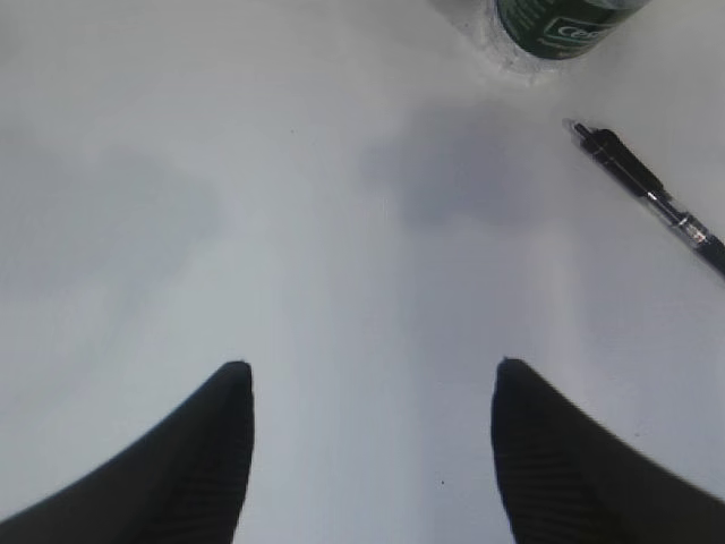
- Is the horizontal gap from the bottle at (552, 28) to the right edge bigger than half the image width?
= no
- If a curtain were drawn across the photo starting from the right edge, would the bottle at (552, 28) be hidden before the centre is?
= yes
